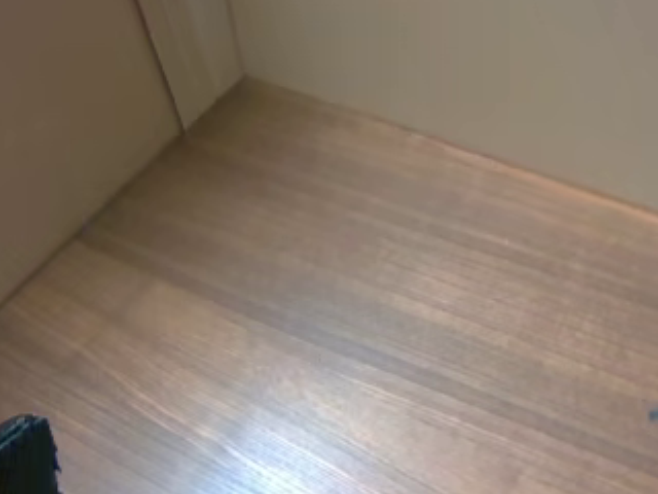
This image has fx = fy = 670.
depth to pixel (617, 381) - 511 mm.
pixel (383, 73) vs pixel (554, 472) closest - Pixel (554, 472).
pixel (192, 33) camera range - 724 mm.
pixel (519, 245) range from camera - 604 mm.
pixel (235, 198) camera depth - 692 mm.
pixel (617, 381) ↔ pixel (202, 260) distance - 382 mm.
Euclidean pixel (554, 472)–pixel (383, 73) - 411 mm.
